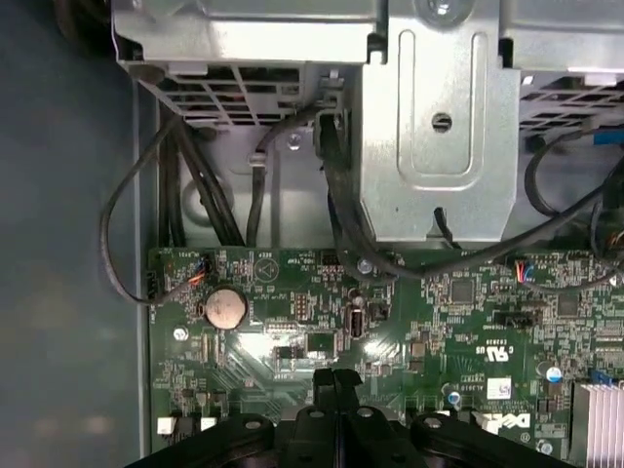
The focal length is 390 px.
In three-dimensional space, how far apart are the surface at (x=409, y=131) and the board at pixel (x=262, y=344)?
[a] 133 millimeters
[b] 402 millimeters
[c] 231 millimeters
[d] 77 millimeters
a

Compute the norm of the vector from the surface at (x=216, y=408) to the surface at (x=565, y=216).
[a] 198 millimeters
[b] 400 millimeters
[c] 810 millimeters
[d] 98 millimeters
a

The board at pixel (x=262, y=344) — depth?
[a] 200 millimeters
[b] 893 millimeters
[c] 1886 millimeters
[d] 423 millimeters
a

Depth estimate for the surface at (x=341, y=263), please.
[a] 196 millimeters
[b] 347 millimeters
a

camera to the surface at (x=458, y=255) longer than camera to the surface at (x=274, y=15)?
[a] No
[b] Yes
b

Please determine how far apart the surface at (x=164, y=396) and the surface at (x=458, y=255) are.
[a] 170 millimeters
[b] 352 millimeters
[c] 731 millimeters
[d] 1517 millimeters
a

